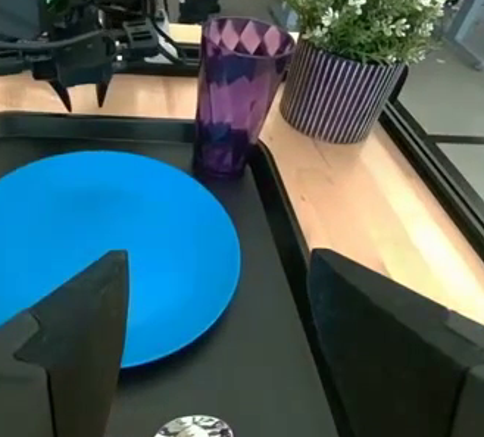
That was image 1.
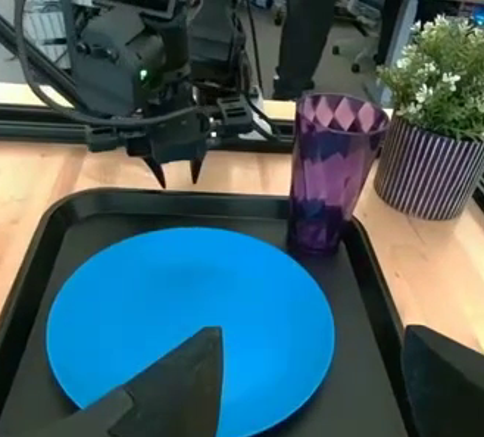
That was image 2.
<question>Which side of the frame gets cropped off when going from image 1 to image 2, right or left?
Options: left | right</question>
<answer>right</answer>
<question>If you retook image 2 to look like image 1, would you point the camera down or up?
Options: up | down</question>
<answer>down</answer>
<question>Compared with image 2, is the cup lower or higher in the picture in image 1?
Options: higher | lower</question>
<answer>higher</answer>
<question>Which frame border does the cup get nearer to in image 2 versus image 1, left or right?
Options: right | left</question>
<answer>right</answer>
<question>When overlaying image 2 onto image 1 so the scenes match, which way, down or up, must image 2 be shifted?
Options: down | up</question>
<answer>up</answer>
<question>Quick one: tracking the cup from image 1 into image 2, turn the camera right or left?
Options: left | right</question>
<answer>right</answer>
